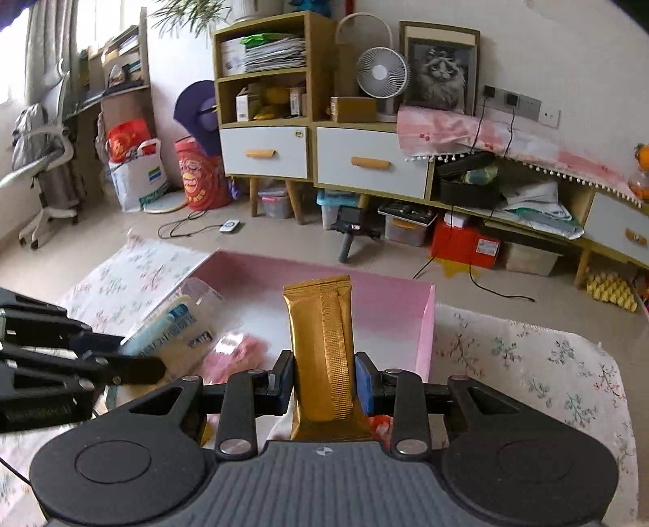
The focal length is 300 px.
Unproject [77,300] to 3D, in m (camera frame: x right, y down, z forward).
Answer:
(-0.373, 0.021, 0.337)

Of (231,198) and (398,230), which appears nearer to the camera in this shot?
(398,230)

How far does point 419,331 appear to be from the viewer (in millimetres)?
286

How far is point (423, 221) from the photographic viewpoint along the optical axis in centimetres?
92.5

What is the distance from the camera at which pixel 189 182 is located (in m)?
1.227

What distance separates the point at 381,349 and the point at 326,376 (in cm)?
15.1

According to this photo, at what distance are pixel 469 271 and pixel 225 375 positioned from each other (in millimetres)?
889

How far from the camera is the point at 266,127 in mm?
911

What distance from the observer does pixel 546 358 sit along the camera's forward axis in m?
0.253

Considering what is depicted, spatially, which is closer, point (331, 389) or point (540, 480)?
point (540, 480)

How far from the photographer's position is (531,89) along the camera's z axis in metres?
0.705

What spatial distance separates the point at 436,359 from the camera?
266mm

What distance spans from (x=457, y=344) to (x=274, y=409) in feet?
0.777

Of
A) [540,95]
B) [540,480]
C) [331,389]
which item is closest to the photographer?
[540,480]

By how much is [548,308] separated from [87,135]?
2.578m

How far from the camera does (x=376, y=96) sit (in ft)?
2.737

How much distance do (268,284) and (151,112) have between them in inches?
68.69

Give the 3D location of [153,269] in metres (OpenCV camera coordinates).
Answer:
(-0.253, -0.025, 0.389)

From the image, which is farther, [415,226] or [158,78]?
[158,78]

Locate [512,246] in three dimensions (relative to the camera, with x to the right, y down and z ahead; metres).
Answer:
(0.618, -0.135, 0.861)

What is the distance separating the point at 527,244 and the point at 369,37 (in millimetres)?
898

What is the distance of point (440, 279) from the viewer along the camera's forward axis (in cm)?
88.4

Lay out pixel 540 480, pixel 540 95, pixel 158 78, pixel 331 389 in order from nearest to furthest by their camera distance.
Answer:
pixel 540 480 < pixel 331 389 < pixel 540 95 < pixel 158 78
